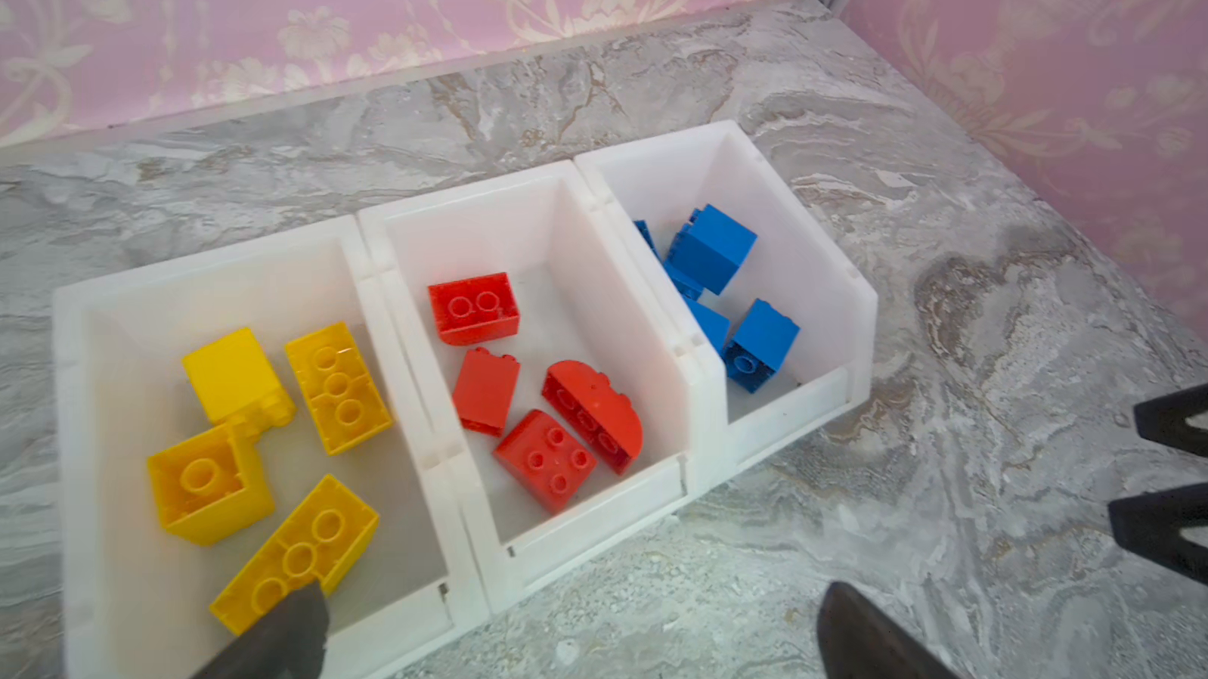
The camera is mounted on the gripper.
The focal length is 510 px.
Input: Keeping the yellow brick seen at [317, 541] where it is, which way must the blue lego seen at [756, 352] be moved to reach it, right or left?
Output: Left
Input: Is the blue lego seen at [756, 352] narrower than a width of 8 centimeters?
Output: Yes
